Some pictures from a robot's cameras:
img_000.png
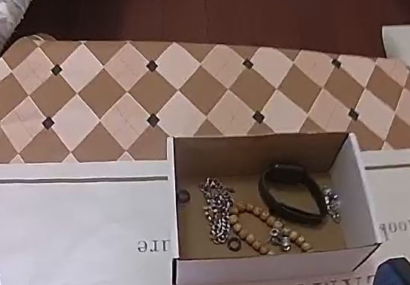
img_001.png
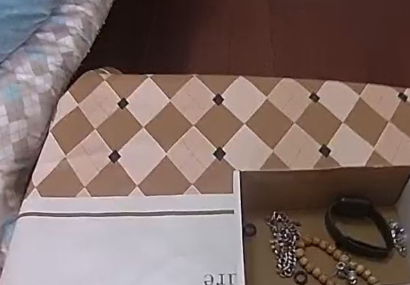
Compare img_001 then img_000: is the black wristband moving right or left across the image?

Left.

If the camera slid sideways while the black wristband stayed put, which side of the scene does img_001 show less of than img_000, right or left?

Right.

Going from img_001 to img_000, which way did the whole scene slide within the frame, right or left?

Left.

